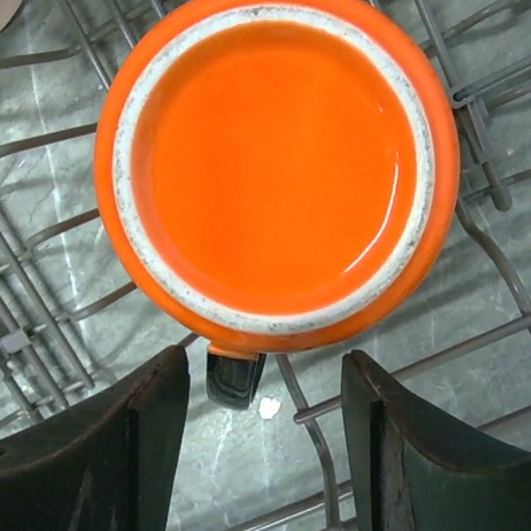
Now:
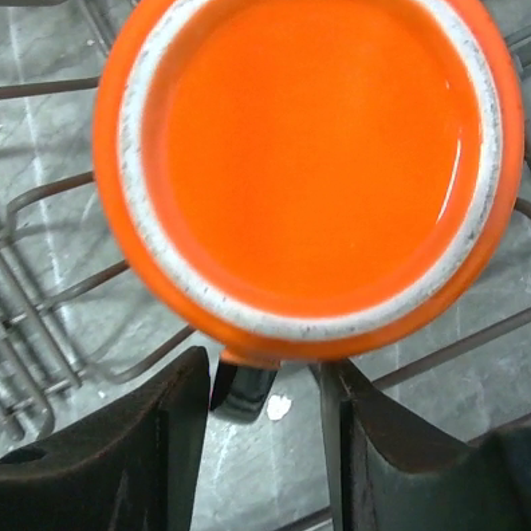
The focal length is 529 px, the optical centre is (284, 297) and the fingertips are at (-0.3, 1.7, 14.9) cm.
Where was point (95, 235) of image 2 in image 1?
[107, 255]
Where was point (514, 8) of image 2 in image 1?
[484, 51]
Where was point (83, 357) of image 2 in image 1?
[97, 361]
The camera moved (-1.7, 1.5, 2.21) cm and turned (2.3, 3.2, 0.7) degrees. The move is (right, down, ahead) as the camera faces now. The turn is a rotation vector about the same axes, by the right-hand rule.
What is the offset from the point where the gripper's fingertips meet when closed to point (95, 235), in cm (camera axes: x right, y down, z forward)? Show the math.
Match in image 1: (107, 255)
Lens distortion: small
Corrected for the turn = (107, 255) rotated by (-2.3, -3.2, -0.7) degrees = (74, 278)
Shift in y = 278 − 235 = 43 px
Pixels from centre = 278 − 297 = -19 px
Depth = (focal length × move down − pixels from centre × move ahead) / shift = (529 × 1.5 − (-19) × 2.21) / 43 = (793.5 − (-41.99)) / 43 = 835.49 / 43 = 19.4 cm
Right of the camera = (x − centre x) × depth / focal length = (95 − 284) × 19.4 / 529 = -6.9 cm
Down from the camera = (y − centre y) × depth / focal length = (235 − 297) × 19.4 / 529 = -2.3 cm
Offset = (right, down, depth) − fingertips = (-6.9, -2.3, 19.4) − (-0.3, 1.7, 14.9) = (-6.6, -4.0, 4.5) cm
If I closed now, would that point be between the fingertips? no
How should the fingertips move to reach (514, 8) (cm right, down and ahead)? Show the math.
Match in image 1: (484, 51)
Lens distortion: small
Corrected for the turn = (484, 51) rotated by (-2.3, -3.2, -0.7) degrees = (445, 79)
Shift in y = 79 − 8 = 71 px
Pixels from centre = 79 − 297 = -218 px
Depth = (focal length × move down − pixels from centre × move ahead) / shift = (529 × 1.5 − (-218) × 2.21) / 71 = (793.5 − (-481.78)) / 71 = 1275.28 / 71 = 18.0 cm
Right of the camera ≈ 7.9 cm
Down from the camera ≈ -10.0 cm
Offset = (right, down, depth) − fingertips = (7.9, -10.0, 18.0) − (-0.3, 1.7, 14.9) = (8.2, -11.7, 3.1) cm
If I closed now, would that point be between the fingertips? no
